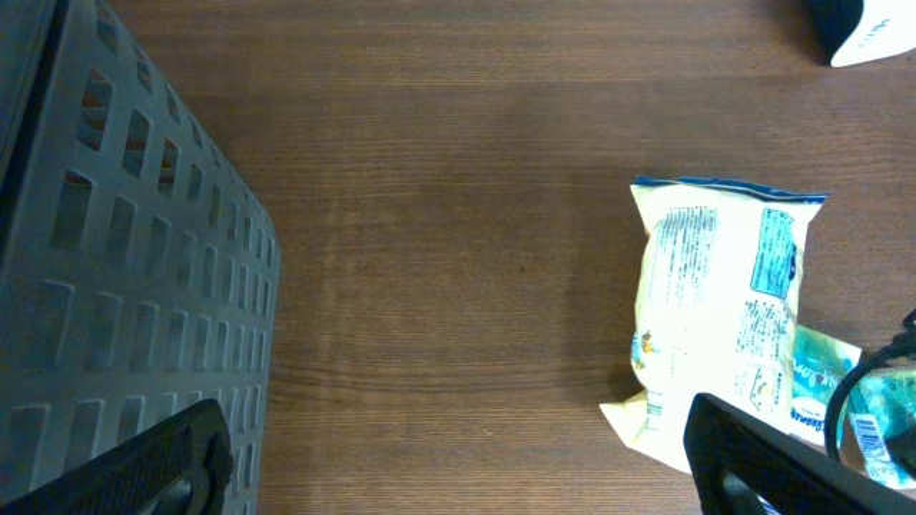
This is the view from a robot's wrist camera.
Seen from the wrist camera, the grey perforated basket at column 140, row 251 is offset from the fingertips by 12.7 cm to the left.
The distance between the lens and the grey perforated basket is 18.3 cm.
